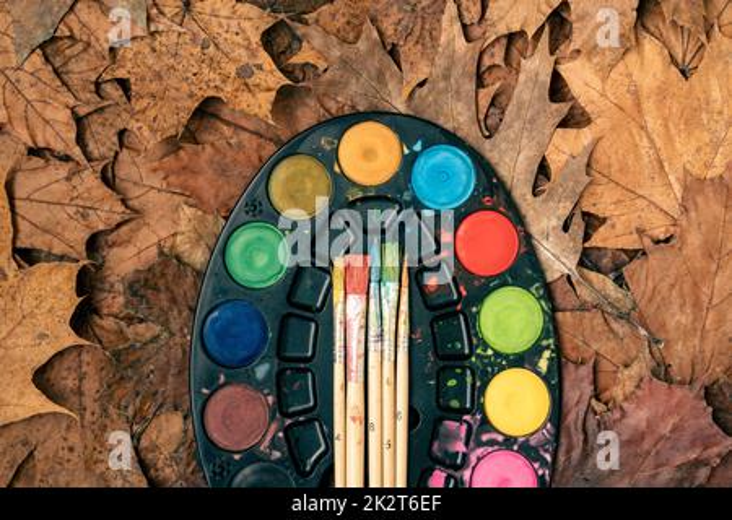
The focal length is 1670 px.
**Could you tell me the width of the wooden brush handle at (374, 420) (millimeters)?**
6

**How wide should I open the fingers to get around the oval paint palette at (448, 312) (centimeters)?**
17.2

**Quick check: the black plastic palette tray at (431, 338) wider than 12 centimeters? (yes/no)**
yes

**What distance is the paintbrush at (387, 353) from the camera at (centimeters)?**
76.4

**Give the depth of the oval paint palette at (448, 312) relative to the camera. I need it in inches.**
30.3

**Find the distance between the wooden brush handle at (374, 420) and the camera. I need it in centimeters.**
75.9

